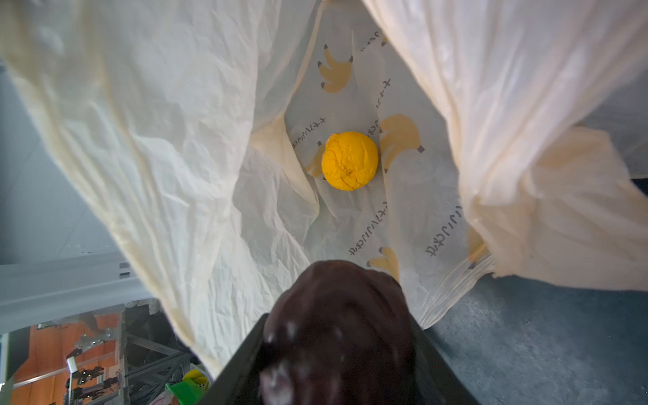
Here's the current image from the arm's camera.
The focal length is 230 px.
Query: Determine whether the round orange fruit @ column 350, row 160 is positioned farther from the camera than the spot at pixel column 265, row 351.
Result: yes
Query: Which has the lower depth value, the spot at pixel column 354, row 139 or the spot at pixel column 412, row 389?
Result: spot at pixel column 412, row 389
